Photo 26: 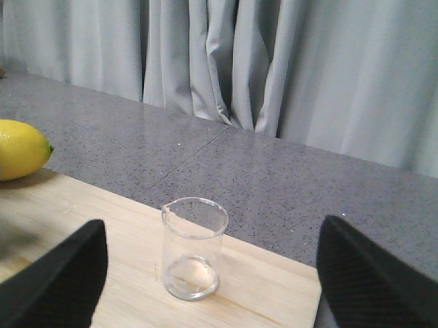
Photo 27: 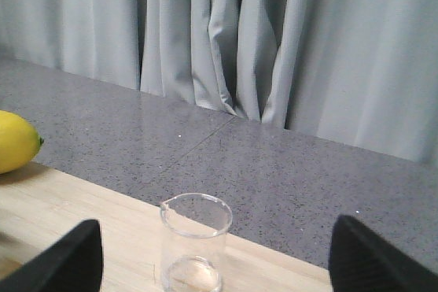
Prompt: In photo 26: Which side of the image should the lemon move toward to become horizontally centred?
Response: right

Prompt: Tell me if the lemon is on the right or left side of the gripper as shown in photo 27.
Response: left

